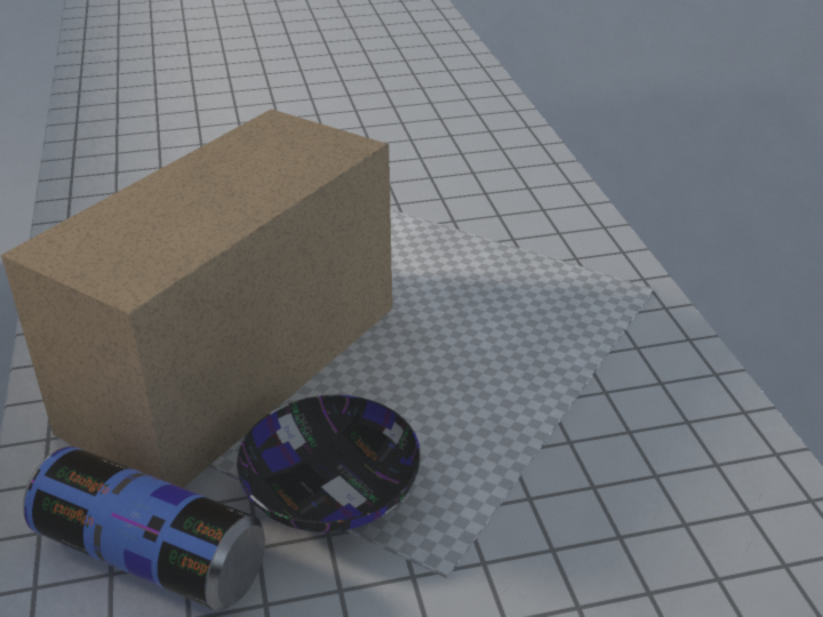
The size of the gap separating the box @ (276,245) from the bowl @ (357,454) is 23 millimetres.
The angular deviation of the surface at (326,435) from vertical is 57 degrees.
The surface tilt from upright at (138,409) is 0 degrees.
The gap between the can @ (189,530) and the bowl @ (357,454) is 9 millimetres.
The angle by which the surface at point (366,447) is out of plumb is 59 degrees.
